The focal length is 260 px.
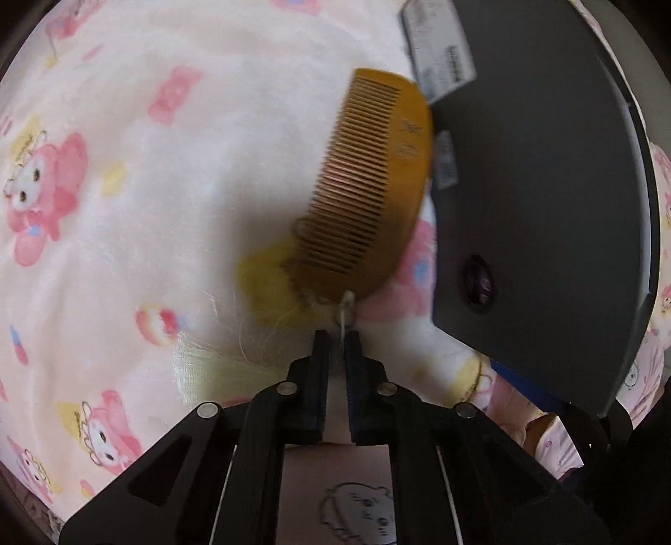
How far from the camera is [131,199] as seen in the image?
0.288ft

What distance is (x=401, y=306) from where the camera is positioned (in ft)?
0.398

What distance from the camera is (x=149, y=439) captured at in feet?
0.326

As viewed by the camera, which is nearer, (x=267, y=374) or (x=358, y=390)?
(x=358, y=390)

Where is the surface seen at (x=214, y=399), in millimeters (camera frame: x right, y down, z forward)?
(-59, 63, 108)

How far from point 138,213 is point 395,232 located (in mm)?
116

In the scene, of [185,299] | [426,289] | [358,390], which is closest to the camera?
[358,390]

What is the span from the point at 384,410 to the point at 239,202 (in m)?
0.096

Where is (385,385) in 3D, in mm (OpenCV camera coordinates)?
(17, 37, 79)

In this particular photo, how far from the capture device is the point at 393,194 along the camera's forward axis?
0.335 ft

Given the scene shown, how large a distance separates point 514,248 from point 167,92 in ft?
0.522

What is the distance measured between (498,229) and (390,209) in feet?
0.148

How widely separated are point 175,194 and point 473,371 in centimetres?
18.6

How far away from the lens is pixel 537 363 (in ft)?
0.197

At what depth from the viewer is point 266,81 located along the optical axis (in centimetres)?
9.3

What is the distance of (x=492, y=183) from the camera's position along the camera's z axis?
0.249ft

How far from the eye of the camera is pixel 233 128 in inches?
3.69

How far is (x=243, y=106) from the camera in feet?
0.304

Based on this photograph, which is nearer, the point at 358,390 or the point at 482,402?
the point at 358,390

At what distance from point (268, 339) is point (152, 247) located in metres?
0.068

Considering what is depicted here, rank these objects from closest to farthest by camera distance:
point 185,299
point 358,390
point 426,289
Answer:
1. point 358,390
2. point 185,299
3. point 426,289

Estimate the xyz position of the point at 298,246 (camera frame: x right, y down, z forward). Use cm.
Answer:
(-1.4, -1.1, 10.6)
